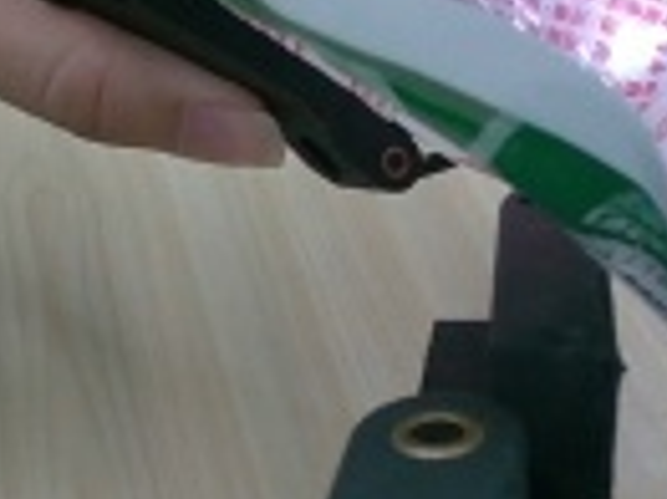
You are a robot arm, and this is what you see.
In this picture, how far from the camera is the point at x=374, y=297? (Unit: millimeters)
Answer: Close to 318 millimeters.
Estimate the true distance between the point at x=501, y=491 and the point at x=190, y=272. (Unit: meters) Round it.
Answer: It comes to 0.26 meters.
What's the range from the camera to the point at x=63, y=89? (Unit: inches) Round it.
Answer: Approximately 7 inches.
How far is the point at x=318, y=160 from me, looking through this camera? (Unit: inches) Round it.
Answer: I'd estimate 8 inches.
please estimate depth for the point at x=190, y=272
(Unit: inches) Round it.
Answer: I'd say 13 inches.
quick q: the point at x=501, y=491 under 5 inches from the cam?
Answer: yep
